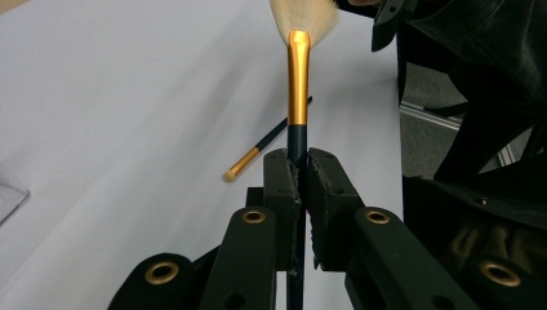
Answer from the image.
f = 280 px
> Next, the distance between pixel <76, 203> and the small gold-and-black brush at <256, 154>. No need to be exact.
147 millimetres
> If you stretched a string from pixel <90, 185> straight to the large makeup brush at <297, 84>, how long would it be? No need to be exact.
210 millimetres
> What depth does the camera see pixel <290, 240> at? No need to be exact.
75 millimetres
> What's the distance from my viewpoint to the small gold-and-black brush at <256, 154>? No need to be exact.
259 millimetres
